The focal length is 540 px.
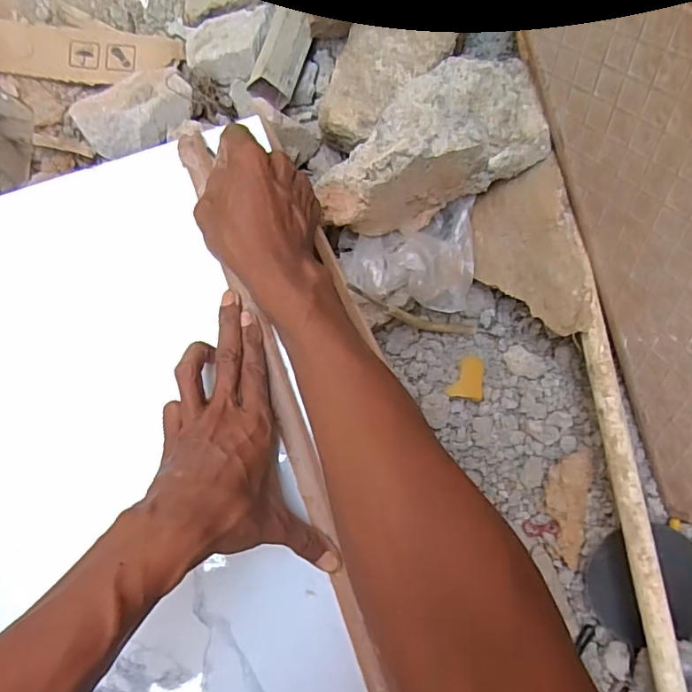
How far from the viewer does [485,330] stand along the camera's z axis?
52.9 cm

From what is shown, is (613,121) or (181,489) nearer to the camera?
(181,489)

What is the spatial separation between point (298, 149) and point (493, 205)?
199 mm

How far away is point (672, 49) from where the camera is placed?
332 mm

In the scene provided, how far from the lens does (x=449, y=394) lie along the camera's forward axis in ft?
1.692

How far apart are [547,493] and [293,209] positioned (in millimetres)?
339

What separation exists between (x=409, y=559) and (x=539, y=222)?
0.320m

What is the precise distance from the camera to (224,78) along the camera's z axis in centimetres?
55.8

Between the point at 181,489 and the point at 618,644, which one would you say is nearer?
the point at 181,489

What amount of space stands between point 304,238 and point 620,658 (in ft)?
1.424

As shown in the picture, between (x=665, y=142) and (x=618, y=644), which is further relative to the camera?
(x=618, y=644)

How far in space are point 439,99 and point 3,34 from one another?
0.450m

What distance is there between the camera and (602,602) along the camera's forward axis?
463mm

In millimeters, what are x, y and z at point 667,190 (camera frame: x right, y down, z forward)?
(220, -106, 367)

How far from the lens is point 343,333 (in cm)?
31.1

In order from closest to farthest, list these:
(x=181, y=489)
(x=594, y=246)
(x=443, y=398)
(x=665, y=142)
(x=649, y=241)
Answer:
(x=181, y=489), (x=665, y=142), (x=649, y=241), (x=594, y=246), (x=443, y=398)

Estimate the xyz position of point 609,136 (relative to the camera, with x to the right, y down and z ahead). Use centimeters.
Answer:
(19.3, -15.4, 39.5)

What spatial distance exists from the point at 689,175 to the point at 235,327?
0.325 m

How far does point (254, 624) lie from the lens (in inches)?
15.50

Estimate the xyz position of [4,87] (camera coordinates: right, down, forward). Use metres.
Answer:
(-0.345, -0.262, 0.543)

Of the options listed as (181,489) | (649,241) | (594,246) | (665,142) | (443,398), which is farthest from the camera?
(443,398)

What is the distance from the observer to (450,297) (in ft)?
1.598

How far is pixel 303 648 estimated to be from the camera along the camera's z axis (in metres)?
0.395
